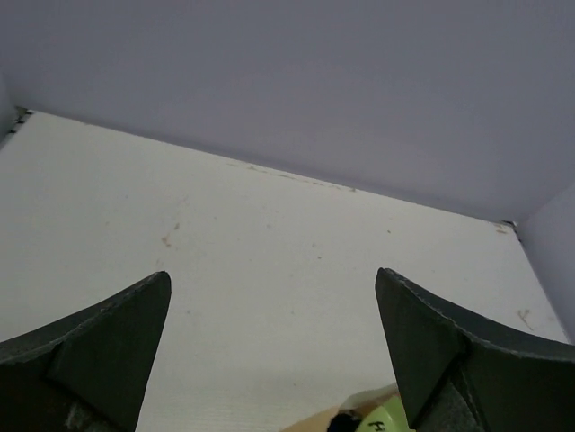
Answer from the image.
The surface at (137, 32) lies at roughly 0.57 m from the camera.
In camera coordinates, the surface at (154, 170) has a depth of 0.65 m.
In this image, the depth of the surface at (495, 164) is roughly 0.78 m.
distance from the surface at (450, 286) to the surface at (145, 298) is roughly 0.69 m
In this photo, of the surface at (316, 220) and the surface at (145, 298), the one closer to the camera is the surface at (145, 298).
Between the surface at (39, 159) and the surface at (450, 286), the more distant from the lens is the surface at (450, 286).
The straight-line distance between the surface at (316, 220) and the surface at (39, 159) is 0.50 m.
